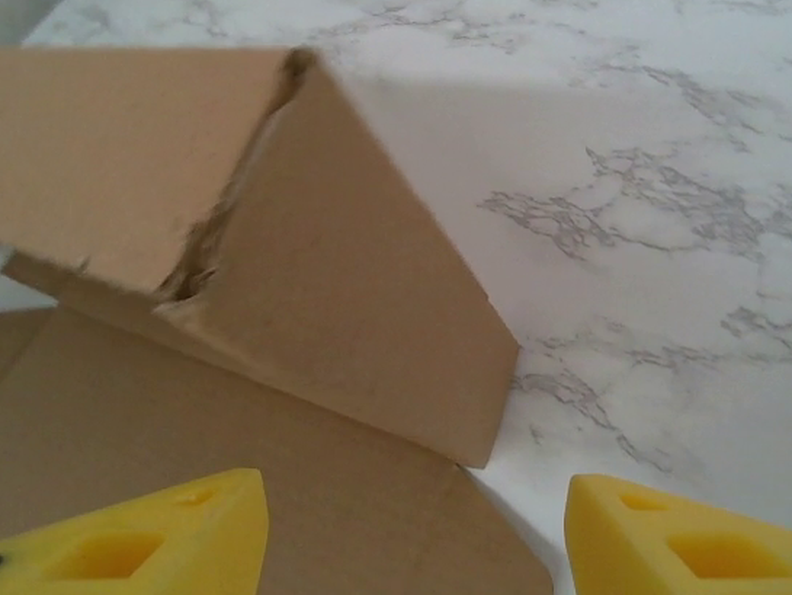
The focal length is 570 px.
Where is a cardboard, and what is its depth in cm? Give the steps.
Location: (214, 184)
Edge pixels: (186, 335), (299, 51)
Size in the image = sqrt((299 - 186)^2 + (335 - 51)^2) = 306 px
Actual size: about 4.9 cm
Depth = focal length * actual size / size in the image = 570 * 4.9 / 306 = 9.1 cm
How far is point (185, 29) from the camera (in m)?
0.467
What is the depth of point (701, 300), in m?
0.216
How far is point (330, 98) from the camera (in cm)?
9.9
